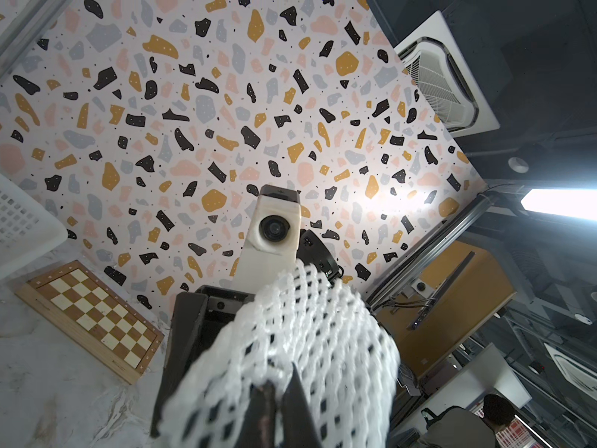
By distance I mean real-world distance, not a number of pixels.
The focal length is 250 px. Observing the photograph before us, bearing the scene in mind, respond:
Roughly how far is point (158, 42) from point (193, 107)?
0.14m

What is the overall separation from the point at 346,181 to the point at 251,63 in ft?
1.25

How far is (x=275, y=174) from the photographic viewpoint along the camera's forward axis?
69.4 cm

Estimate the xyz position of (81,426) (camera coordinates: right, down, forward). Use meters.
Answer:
(-0.311, 0.271, 0.328)

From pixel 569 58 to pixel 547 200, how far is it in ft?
5.85

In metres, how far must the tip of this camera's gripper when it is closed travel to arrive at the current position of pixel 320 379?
0.02

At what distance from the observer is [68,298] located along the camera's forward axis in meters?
0.41

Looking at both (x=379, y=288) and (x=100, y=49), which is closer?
(x=100, y=49)

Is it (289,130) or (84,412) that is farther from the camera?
(289,130)

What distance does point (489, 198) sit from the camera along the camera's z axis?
2.546 feet

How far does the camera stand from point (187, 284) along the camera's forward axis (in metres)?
0.68

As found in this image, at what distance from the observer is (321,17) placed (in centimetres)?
66.0

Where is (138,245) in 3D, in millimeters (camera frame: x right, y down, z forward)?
(-420, 53, 630)

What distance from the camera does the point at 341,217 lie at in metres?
0.75

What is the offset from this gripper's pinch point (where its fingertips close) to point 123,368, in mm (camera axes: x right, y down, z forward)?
(-308, 189, 328)

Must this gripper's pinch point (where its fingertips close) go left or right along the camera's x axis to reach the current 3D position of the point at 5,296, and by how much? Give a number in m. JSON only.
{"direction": "left", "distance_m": 0.457}

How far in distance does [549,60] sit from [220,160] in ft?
7.54

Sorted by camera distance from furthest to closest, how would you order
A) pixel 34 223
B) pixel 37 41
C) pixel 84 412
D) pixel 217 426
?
1. pixel 37 41
2. pixel 34 223
3. pixel 84 412
4. pixel 217 426

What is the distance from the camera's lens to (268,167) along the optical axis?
0.69 meters

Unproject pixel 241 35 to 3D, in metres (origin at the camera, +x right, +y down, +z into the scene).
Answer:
(-0.140, -0.428, 0.618)

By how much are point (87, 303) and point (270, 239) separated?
0.47 m

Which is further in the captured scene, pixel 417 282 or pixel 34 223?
pixel 417 282

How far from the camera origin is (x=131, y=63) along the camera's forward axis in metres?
0.57

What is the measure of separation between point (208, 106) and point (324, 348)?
2.147 ft

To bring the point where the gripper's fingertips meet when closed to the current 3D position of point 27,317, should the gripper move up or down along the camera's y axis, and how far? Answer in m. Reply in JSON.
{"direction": "down", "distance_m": 0.084}

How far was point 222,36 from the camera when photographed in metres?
0.61

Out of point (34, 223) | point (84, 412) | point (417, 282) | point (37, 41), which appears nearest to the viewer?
point (84, 412)
